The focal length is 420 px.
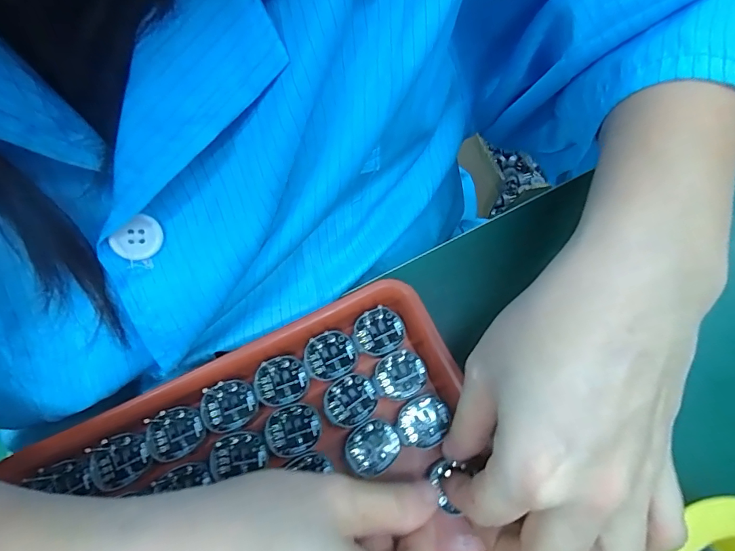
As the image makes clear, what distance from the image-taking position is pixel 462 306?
281 mm

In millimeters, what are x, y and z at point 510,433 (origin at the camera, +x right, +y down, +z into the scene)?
(49, 54, 143)

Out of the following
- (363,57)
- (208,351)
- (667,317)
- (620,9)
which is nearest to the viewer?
(667,317)

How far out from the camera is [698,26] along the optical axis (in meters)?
0.17

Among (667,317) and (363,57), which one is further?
(363,57)

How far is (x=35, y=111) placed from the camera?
148 mm

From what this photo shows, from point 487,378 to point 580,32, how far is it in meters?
0.16

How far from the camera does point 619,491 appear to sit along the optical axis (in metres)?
0.13

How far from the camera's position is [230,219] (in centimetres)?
18.0

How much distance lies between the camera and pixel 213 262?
0.18 meters

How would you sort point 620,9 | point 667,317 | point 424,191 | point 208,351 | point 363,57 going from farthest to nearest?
point 424,191 → point 208,351 → point 620,9 → point 363,57 → point 667,317

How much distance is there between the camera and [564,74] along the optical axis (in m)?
0.22

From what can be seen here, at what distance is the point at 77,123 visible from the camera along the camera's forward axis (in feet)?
0.52

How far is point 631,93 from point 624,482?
152 millimetres

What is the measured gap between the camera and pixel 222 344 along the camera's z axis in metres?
0.23

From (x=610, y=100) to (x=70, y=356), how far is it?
0.887 feet

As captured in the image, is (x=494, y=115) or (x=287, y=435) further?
(x=494, y=115)

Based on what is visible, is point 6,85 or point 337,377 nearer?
point 6,85

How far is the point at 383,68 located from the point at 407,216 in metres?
0.12

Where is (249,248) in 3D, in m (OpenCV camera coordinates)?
(-0.052, -0.012, 0.183)

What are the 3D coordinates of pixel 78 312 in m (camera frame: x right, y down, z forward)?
(-0.127, 0.016, 0.184)

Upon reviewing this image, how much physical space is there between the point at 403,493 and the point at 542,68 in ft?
0.77

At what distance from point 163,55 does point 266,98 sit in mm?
37
